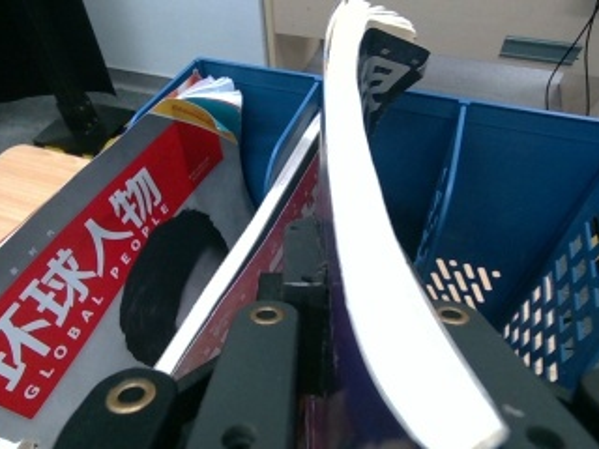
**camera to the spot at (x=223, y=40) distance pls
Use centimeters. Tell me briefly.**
From the viewpoint of this photo, the spot at (x=223, y=40) is 154.2 cm away.

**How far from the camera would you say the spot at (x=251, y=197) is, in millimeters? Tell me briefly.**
Seen from the camera, the spot at (x=251, y=197) lies at a depth of 332 mm.

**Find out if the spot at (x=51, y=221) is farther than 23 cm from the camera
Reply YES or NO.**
NO.

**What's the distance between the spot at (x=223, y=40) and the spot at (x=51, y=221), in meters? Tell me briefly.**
The straight-line distance between the spot at (x=223, y=40) and the spot at (x=51, y=221) is 1.538 m.

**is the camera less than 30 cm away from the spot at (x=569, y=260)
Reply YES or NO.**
YES.

